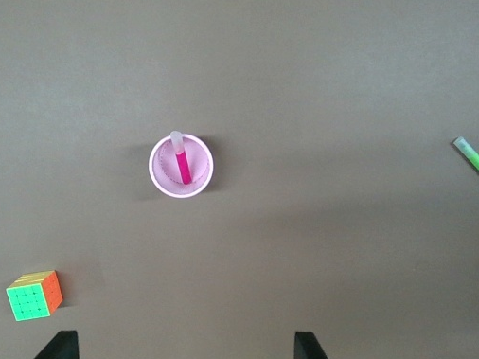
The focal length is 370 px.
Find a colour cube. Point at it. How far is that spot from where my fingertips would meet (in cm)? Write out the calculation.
Where the fingertips would meet: pixel (187, 354), depth ≈ 16.4 cm
Colour cube: pixel (35, 296), depth ≈ 59.8 cm
Ahead = object depth - fingertip depth = 59.8 - 16.4 = 43.4 cm
Right of the fingertips ≈ -27.6 cm
Down from the fingertips ≈ 7.0 cm
Total distance = √(ahead² + right² + down²) = √(43.4² + (-27.6)² + 7.0²) = 51.9 cm
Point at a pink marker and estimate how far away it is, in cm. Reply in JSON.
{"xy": [176, 135], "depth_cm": 49.4}
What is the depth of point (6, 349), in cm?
68.3
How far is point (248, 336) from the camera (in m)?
0.684
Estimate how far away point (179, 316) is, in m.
0.672
